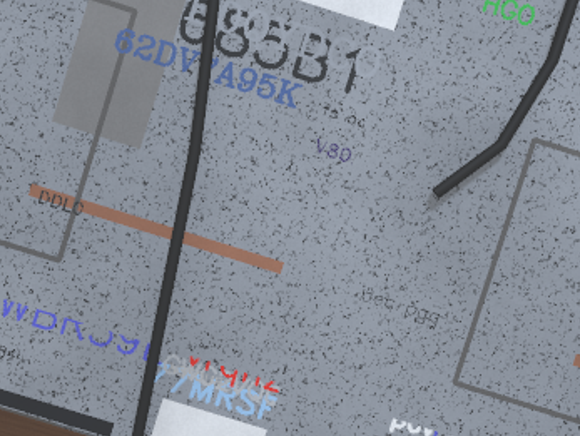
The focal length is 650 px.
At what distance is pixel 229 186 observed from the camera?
215 mm

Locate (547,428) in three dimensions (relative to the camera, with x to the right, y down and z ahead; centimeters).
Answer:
(8.7, 7.1, 21.8)

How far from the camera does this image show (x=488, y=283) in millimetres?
214

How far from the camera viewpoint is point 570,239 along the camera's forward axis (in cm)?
21.2

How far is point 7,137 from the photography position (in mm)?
217

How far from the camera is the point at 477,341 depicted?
8.51 inches

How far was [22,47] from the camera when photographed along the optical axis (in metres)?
0.214

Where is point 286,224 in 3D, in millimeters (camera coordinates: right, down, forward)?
(-1, 2, 215)

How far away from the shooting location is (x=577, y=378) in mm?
216

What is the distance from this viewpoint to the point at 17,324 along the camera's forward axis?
0.728ft

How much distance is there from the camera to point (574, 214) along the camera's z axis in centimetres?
21.1

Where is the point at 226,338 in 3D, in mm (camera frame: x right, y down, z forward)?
(-21, 40, 220)
